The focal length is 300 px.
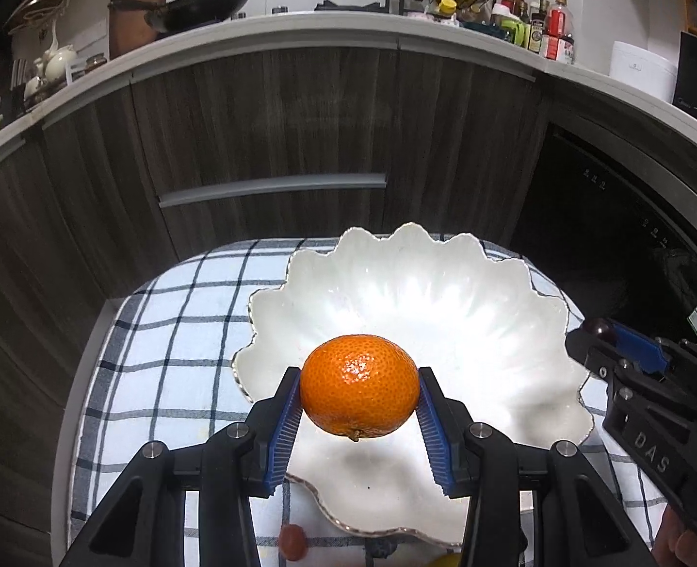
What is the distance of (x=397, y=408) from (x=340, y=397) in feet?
0.06

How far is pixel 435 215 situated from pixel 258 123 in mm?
509

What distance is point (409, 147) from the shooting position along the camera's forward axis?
0.63 m

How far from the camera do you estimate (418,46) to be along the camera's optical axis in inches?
18.05

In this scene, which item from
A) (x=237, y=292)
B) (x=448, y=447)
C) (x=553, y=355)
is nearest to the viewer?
(x=448, y=447)

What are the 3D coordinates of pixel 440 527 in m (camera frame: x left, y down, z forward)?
(-0.051, 0.137, 0.120)

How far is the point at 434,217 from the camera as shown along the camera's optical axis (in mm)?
776

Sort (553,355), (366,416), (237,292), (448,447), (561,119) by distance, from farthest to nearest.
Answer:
(561,119) > (237,292) > (553,355) > (366,416) > (448,447)

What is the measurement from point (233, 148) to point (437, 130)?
18.22 inches

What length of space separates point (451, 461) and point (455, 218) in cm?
80.7

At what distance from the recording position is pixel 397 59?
1.579 feet

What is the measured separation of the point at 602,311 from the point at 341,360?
0.66 m

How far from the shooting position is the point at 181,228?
0.70 metres

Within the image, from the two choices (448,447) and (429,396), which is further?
(429,396)

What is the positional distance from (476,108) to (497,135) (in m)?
0.10

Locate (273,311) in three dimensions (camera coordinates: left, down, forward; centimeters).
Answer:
(6.2, 2.3, 24.0)

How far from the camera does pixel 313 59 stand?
471 millimetres

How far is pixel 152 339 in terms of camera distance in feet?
0.87

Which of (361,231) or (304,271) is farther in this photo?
(361,231)

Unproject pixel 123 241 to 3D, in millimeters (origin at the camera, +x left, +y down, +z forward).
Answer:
(652, -131, 681)

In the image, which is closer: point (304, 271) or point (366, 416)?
point (366, 416)

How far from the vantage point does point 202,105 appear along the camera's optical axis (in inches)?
19.58

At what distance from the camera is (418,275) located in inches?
12.04
